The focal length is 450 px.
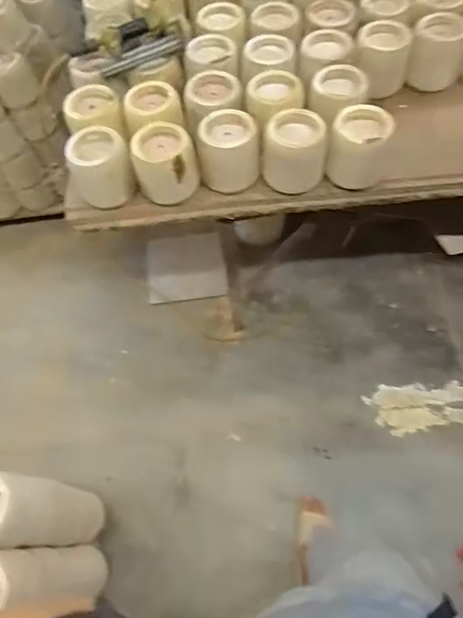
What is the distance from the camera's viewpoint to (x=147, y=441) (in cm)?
142.3

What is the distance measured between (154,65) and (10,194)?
32.98 inches

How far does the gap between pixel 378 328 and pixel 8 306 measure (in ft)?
4.333

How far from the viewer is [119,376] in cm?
152.8

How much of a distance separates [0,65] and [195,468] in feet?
4.282

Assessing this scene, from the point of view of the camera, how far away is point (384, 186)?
99.0 centimetres

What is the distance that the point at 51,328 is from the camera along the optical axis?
160.8 centimetres

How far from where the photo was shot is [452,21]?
37.88 inches

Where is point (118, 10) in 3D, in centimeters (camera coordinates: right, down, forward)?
(-28.1, -73.9, 110.6)

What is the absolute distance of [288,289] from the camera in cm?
153.2

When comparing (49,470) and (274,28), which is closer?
(274,28)

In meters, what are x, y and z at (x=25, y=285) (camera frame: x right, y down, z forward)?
(-0.763, -0.086, 1.647)

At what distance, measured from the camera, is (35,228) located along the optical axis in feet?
5.483

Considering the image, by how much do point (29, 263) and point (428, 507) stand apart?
1552mm

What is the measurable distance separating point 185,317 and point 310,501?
2.305 feet

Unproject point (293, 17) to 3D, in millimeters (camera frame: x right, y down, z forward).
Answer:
(145, -684, 1047)

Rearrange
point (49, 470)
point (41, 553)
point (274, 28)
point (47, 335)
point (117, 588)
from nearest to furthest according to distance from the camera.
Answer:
point (41, 553) → point (274, 28) → point (117, 588) → point (49, 470) → point (47, 335)

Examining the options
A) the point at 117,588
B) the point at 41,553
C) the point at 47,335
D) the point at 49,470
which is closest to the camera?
the point at 41,553

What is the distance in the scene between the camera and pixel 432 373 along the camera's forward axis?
140.8 cm

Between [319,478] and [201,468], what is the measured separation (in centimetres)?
35.1

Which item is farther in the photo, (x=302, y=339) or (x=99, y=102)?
(x=302, y=339)

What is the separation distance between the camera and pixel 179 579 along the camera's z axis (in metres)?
1.226
